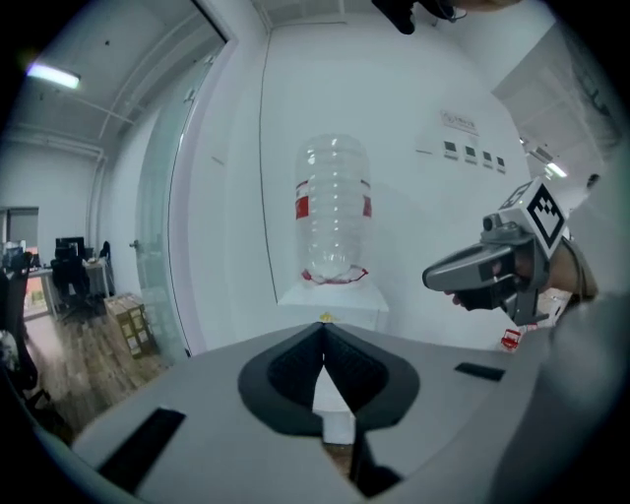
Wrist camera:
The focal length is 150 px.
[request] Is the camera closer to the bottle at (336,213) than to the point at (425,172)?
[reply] Yes
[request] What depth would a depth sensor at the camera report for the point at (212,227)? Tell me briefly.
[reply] About 632 mm from the camera.
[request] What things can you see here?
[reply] I can see a big clear water jug, two gripper devices, a black-and-white marker, wall switches, a glass door, a cardboard box, and a desk with a chair.
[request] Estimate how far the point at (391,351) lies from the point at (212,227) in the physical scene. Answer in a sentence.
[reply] That's roughly 807 mm.
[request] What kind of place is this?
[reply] An office with white walls
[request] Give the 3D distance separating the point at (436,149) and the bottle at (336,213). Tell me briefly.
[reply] Close to 649 mm.
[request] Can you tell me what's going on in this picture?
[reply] A fisheye view over a gripper's dark jaws shows a large clear plastic water bottle on a white water dispenser or stand, with another gripper device held nearby in an office.
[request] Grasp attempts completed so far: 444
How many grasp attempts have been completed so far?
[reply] So far, 444 grasp attempts have been completed.
